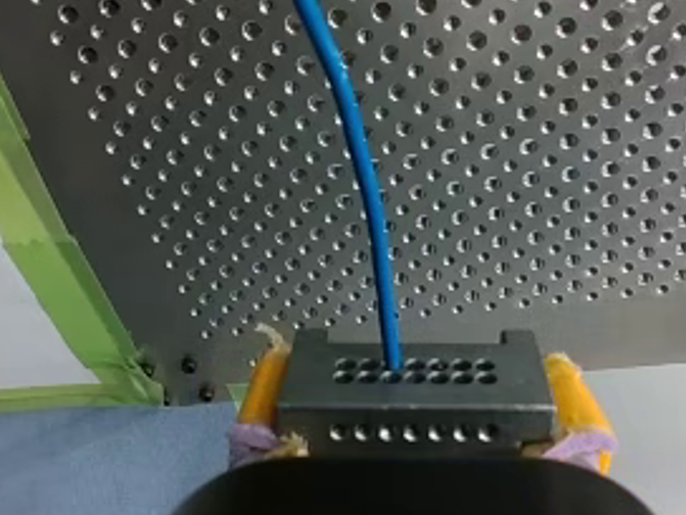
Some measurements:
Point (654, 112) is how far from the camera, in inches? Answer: The camera is 14.1 in from point (654, 112).
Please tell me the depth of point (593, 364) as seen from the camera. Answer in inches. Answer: Roughly 18.9 in from the viewpoint.
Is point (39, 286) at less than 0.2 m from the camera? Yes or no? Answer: No.
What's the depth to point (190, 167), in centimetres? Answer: Maybe 40.6 cm.
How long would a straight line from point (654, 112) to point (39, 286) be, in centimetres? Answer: Estimated: 36.2 cm.
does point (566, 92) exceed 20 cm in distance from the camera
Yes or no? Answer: Yes.
